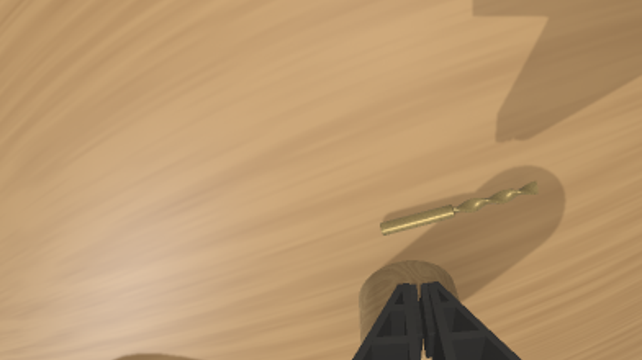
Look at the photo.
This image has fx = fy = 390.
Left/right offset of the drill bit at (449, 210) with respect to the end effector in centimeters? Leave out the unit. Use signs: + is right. 1.5
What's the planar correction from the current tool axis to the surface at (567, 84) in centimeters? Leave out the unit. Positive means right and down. [5.8, -5.6]
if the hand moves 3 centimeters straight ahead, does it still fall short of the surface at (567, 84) Yes
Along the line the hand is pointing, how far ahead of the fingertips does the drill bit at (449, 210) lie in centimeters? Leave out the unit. 3.7
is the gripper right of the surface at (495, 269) No
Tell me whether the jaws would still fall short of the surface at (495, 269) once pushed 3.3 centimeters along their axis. Yes
